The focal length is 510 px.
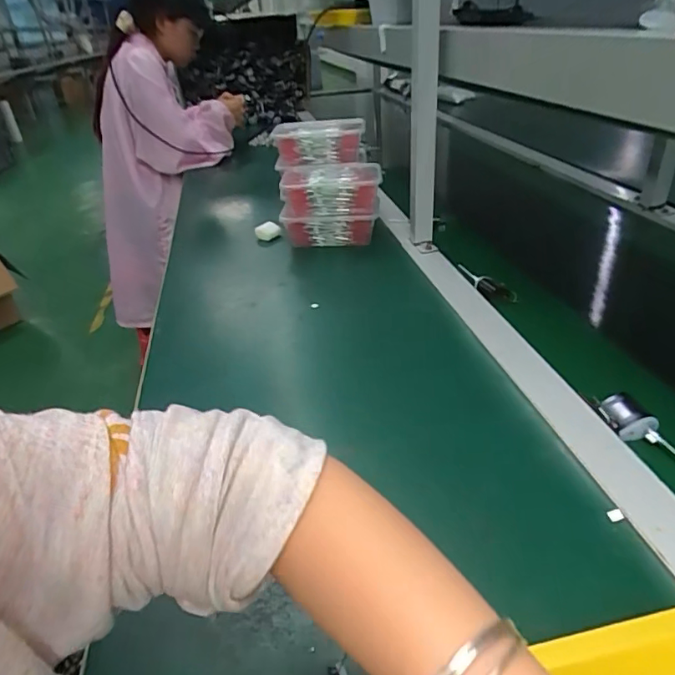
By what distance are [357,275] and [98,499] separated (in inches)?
24.08

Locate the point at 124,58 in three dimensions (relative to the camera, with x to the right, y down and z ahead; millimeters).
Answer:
(-482, -629, 1144)

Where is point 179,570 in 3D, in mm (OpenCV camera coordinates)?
(-68, 100, 218)

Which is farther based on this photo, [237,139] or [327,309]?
[237,139]

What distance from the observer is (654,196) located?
915mm

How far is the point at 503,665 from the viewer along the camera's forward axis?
188 mm

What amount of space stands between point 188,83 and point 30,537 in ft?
5.403

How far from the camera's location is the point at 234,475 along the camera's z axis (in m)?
0.231

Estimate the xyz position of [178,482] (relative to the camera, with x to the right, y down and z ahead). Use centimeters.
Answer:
(-6.8, 6.2, 21.5)

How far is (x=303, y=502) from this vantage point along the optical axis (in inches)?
8.79

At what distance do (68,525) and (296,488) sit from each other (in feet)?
0.300

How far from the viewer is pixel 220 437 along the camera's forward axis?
23.9cm

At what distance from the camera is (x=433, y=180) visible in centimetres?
128.2

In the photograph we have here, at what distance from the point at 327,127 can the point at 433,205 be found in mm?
552

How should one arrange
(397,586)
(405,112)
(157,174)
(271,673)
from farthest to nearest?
(405,112) > (157,174) > (271,673) > (397,586)

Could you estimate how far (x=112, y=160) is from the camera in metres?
1.311

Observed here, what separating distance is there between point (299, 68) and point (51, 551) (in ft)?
5.013

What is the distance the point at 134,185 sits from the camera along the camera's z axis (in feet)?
4.237

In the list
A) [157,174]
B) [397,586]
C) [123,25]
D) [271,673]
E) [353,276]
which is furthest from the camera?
[157,174]

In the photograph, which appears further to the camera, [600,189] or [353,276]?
[600,189]

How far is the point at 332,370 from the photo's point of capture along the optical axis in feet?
2.795

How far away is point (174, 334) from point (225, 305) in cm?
14.8

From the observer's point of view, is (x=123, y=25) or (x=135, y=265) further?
(x=135, y=265)
